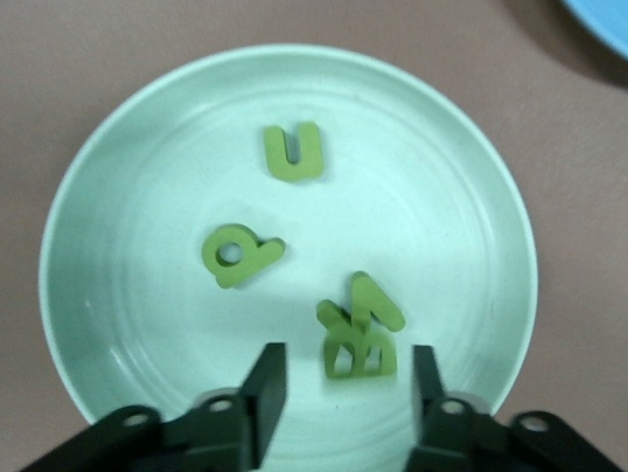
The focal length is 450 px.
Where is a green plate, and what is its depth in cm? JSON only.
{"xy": [413, 205], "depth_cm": 19.8}
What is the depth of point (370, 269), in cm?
20.3
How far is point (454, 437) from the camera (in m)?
0.104
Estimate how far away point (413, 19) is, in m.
0.196
